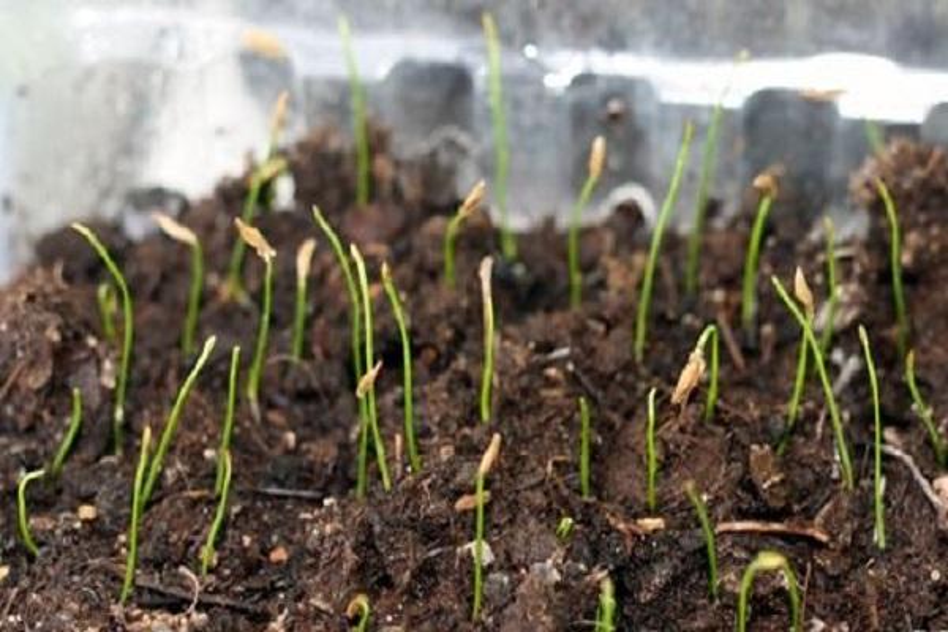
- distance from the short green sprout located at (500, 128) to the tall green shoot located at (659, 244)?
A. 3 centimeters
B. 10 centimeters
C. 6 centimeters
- A
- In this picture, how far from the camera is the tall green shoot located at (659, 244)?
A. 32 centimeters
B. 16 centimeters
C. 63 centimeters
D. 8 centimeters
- A
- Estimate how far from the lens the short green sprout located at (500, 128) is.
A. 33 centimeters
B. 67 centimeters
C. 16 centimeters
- A
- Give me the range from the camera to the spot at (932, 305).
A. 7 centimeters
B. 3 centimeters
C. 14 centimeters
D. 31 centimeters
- D
